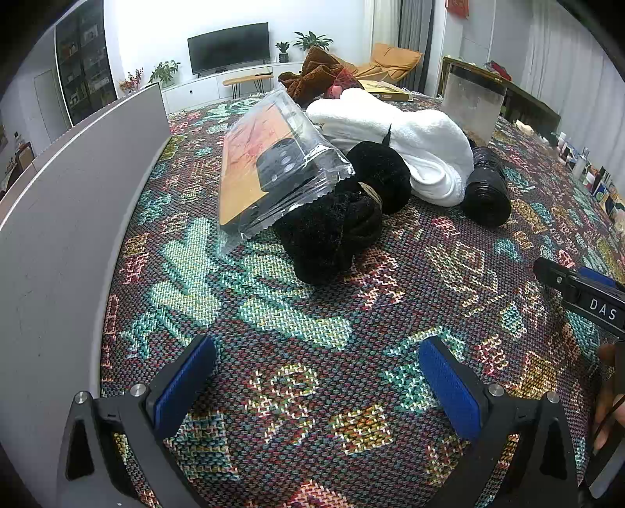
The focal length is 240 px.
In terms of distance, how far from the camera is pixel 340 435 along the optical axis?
0.276ft

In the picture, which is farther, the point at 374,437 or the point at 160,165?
the point at 160,165

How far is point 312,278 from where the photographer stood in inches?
4.52

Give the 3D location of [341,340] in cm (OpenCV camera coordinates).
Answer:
(1.2, 3.4, 11.1)

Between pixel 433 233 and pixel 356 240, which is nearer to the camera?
pixel 356 240

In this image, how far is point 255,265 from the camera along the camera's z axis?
13.8 centimetres

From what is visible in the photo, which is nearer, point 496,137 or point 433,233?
point 433,233

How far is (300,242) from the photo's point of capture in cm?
10.7

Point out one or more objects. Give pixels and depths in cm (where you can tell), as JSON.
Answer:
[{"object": "black plastic-wrapped roll", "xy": [486, 192], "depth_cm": 14.3}, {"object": "grey upright panel", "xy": [70, 219]}, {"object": "clear plastic packet", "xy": [274, 164]}, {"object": "white towel", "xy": [414, 145], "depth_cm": 14.9}, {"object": "patterned tablecloth", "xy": [297, 391], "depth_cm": 9.7}]

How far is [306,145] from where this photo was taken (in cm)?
13.1

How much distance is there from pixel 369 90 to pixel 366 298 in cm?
42.9

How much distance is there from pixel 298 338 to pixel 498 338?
0.115 metres

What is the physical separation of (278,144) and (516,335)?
0.199m

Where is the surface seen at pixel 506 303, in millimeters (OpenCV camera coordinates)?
(123, 23, 119)

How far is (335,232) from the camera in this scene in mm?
108

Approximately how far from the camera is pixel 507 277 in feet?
0.430

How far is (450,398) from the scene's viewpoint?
0.072 m

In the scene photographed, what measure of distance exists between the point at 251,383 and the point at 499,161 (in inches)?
10.71
